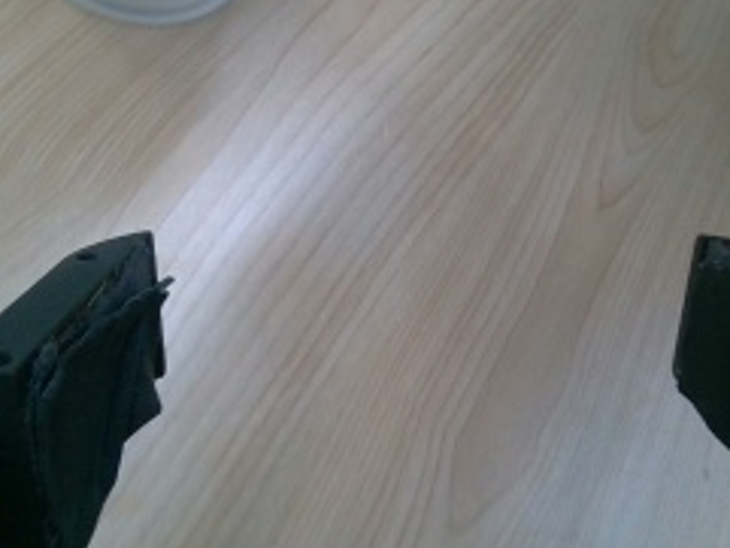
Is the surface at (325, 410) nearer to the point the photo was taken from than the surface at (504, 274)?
Yes.

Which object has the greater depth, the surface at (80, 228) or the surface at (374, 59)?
The surface at (374, 59).

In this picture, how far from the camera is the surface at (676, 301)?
22.9 cm.

